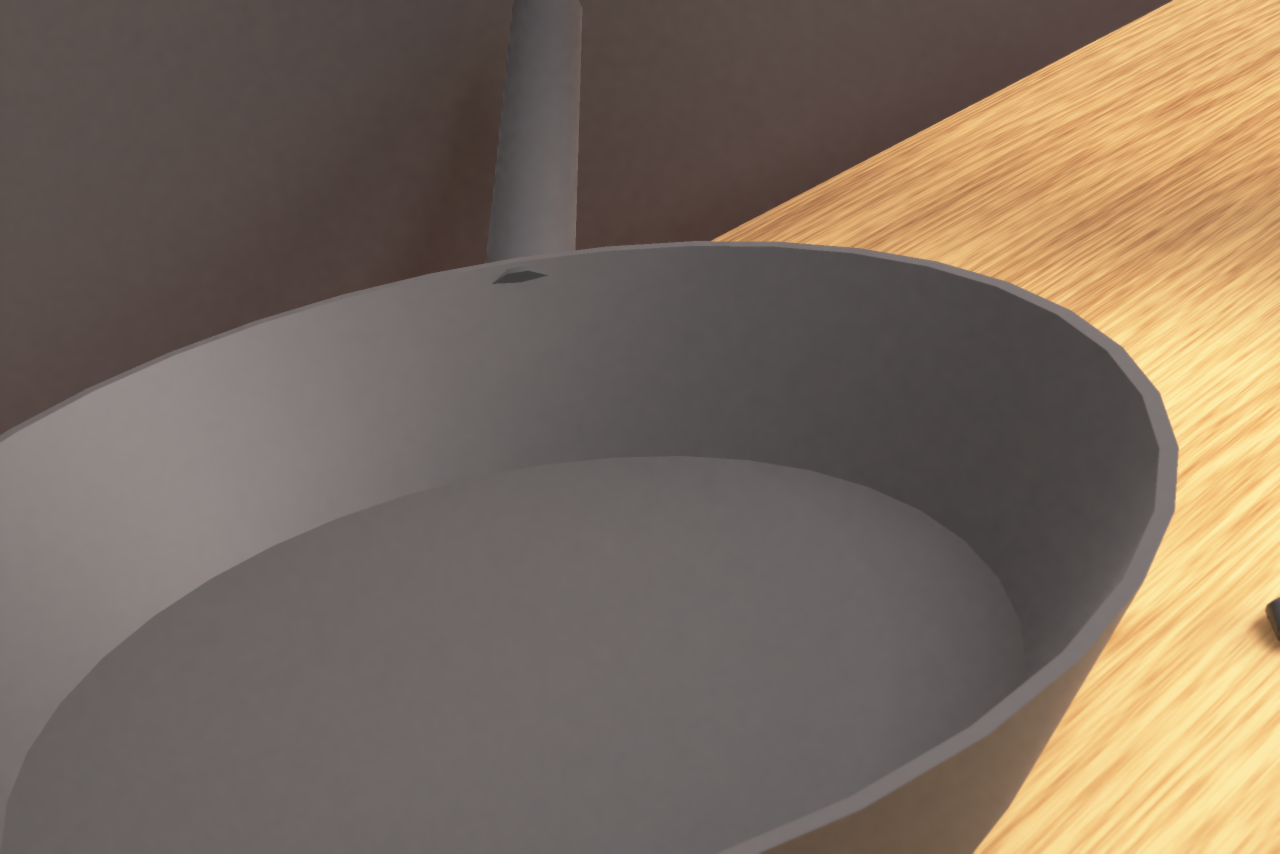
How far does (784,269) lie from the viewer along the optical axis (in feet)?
1.355

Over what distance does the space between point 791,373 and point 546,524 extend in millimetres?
63

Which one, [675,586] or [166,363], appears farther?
[166,363]

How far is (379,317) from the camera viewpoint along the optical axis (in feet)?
1.417

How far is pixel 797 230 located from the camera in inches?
21.92

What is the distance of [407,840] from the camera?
308mm

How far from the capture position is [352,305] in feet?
1.416

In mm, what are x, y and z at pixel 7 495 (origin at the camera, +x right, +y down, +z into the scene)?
(-129, 14, 382)

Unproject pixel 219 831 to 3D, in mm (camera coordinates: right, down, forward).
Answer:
(-71, 69, 320)

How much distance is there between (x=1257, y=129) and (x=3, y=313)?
36.8 centimetres

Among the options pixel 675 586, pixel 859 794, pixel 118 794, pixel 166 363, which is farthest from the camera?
pixel 166 363

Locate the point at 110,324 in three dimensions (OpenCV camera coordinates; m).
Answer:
(-0.148, -0.029, 0.524)

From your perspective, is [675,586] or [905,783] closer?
[905,783]

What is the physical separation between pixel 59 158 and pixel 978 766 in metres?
0.346

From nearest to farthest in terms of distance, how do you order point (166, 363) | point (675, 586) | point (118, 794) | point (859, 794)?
1. point (859, 794)
2. point (118, 794)
3. point (675, 586)
4. point (166, 363)

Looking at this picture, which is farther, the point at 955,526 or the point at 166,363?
the point at 166,363

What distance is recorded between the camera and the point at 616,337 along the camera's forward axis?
42.9 centimetres

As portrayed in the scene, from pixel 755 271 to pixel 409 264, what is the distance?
0.670 ft

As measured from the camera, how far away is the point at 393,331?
1.417 feet

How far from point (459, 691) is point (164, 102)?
9.64 inches

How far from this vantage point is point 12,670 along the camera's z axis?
0.363m

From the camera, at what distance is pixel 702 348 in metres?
0.421

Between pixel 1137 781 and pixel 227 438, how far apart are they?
0.215 m
